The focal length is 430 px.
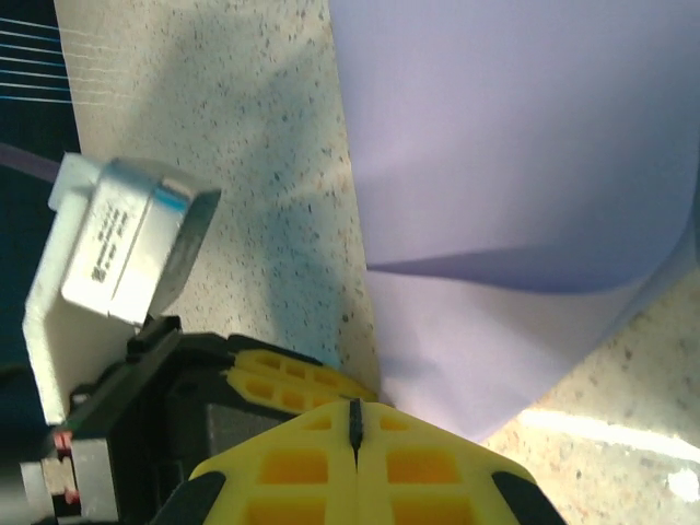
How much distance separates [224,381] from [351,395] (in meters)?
0.048

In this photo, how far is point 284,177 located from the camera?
0.194 metres

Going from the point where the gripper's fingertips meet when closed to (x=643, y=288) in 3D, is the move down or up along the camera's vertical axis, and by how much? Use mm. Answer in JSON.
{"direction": "up", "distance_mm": 30}

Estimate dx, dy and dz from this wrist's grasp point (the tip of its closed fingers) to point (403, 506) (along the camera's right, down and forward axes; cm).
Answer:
(0.6, -0.2, -3.6)

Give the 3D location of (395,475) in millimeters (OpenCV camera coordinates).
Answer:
(7, 34, 71)

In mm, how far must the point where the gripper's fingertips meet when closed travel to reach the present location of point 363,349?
75

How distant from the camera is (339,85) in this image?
156 mm

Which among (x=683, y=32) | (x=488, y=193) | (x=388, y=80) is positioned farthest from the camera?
(x=388, y=80)

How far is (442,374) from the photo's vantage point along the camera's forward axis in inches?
5.43

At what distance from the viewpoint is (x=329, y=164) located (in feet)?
0.548

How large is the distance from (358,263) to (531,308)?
69 mm

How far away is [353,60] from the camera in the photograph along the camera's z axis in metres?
0.148

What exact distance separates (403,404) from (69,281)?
0.113 metres

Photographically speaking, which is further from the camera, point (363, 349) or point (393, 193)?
point (363, 349)

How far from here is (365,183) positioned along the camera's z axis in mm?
152

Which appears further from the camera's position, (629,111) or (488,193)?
(488,193)

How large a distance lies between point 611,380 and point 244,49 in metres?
0.203

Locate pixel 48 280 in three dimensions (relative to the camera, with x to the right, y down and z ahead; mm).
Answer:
(-83, 4, 116)

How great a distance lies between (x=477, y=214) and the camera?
0.119 meters

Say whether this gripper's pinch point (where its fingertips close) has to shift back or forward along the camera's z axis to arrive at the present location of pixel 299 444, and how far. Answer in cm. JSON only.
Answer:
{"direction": "back", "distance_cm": 2.2}

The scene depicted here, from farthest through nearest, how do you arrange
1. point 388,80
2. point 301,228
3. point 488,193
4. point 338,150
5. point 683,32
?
point 301,228, point 338,150, point 388,80, point 488,193, point 683,32

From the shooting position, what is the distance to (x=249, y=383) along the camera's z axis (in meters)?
0.142

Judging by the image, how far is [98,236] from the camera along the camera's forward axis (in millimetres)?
115

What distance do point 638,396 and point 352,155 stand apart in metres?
0.112

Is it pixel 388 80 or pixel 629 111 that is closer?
pixel 629 111

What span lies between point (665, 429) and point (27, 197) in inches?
29.65

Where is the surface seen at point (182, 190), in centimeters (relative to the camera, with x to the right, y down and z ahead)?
(-4.6, -2.1, 11.7)
